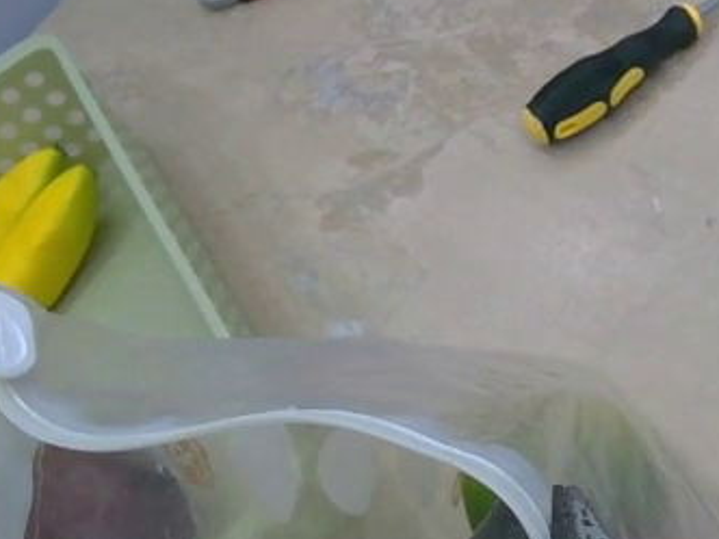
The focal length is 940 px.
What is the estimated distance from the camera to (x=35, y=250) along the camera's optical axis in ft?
1.675

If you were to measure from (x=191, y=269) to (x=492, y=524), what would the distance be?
32.4cm

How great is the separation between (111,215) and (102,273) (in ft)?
0.116

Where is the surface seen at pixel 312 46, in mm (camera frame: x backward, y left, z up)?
(-559, 24, 128)

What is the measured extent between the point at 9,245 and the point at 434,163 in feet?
0.712

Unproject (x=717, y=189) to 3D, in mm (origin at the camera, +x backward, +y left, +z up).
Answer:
(-419, -168, 38)

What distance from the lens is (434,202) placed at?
478 millimetres

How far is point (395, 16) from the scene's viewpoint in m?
0.545

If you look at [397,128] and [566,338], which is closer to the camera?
[566,338]

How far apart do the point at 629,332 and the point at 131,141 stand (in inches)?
10.53

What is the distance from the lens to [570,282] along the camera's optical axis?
428 millimetres

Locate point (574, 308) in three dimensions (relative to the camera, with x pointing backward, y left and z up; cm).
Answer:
(-42.2, -9.9, -1.8)

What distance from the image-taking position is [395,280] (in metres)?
0.467

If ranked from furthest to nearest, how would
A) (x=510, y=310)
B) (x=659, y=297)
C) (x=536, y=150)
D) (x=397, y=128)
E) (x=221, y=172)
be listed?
1. (x=221, y=172)
2. (x=397, y=128)
3. (x=536, y=150)
4. (x=510, y=310)
5. (x=659, y=297)

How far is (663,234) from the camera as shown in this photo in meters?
0.420

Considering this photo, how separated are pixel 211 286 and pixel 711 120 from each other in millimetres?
247

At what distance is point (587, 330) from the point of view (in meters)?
0.415

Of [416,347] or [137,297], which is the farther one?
[137,297]

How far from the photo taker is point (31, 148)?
1.770 ft

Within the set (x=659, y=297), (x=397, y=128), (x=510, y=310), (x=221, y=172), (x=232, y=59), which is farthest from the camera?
(x=232, y=59)

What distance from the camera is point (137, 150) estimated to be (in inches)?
20.36

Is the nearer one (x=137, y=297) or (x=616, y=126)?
(x=616, y=126)

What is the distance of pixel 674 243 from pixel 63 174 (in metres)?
0.310
